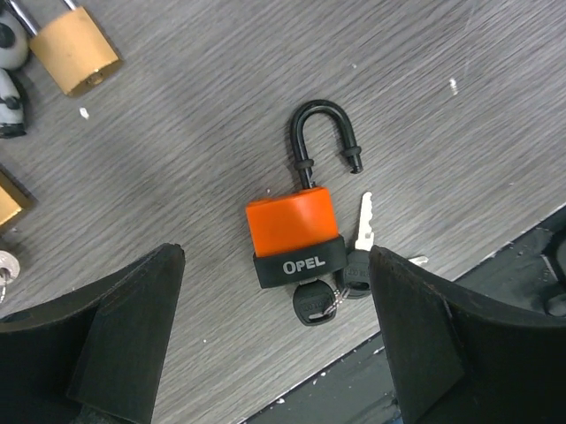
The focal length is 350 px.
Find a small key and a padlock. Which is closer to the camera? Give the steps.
Small key: pixel (313, 298), depth ≈ 17.8 cm
Padlock: pixel (72, 48), depth ≈ 14.8 cm
Comparison: 14.8 < 17.8
Closer: padlock
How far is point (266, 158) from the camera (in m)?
0.178
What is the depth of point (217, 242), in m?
0.185
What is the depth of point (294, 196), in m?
0.164
